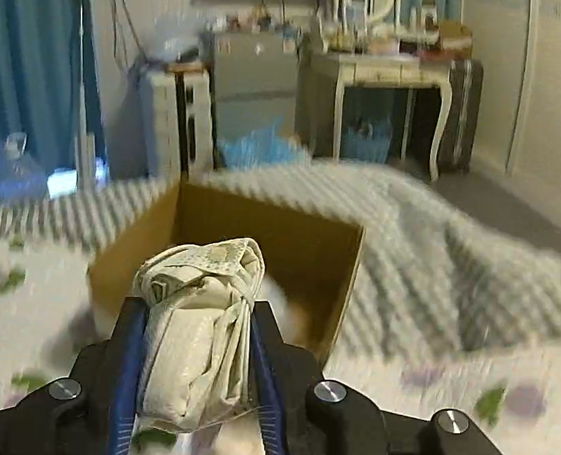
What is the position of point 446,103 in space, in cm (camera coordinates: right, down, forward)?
(96.5, -67.1, 218.1)

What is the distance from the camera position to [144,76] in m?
1.702

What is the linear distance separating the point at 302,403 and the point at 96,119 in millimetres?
2211

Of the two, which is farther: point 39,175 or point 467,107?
point 467,107

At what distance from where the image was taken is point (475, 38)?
2.321 metres

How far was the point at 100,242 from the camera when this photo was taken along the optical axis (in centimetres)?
50.8

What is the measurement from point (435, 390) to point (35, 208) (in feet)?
1.940

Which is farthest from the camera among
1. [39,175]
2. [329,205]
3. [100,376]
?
[39,175]

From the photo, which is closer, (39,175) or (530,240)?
(39,175)

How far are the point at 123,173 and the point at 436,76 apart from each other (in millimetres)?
1822

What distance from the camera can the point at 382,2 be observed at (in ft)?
7.025

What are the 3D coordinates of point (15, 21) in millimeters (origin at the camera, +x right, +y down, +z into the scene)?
(-1271, -1035, 1587)

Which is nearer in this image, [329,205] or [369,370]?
[369,370]

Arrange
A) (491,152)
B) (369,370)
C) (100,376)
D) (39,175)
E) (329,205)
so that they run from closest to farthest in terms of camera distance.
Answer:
(100,376) → (369,370) → (329,205) → (39,175) → (491,152)

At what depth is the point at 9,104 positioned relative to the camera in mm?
1777

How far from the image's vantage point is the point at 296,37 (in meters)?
1.850

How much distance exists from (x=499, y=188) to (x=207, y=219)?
237.2 centimetres

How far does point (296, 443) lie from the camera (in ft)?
0.236

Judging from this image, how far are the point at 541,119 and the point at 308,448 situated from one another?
2.510m

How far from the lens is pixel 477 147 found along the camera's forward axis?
252.7cm

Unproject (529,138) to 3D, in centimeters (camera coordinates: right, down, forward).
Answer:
(148.3, -47.8, 210.0)

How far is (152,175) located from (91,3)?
0.938 meters

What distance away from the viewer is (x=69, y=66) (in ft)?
6.021
